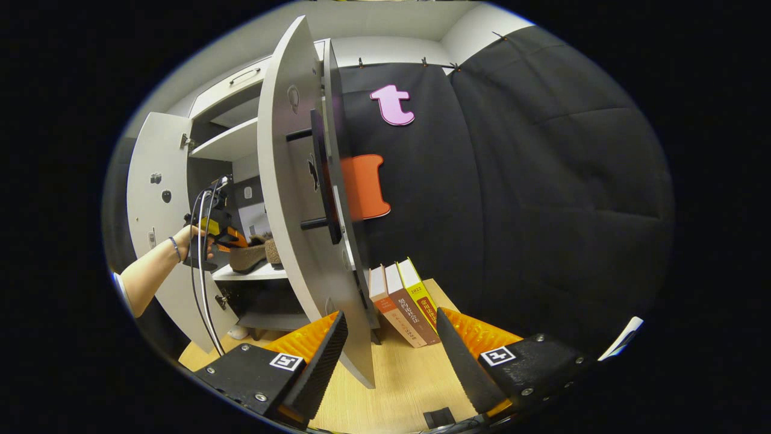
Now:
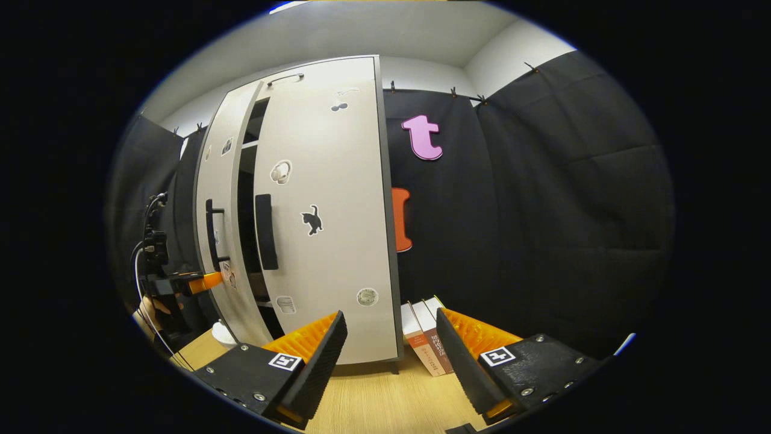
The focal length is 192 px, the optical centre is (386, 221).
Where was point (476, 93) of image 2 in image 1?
[449, 61]
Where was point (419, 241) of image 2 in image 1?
[397, 204]
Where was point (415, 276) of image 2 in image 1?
[391, 240]
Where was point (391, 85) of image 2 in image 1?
[359, 62]
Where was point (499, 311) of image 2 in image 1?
[487, 275]
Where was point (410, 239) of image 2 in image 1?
[388, 203]
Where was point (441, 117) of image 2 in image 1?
[411, 85]
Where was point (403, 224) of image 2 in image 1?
[378, 189]
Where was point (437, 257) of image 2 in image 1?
[415, 221]
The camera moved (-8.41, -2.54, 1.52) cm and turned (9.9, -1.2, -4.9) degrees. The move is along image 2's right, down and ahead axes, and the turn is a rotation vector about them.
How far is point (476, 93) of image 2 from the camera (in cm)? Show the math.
In image 1: (449, 61)
Lens distortion: too large to triangulate
Depth ≈ 90.9 cm
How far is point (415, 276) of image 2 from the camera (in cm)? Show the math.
In image 1: (391, 240)
Lens distortion: too large to triangulate
Depth ≈ 83.5 cm
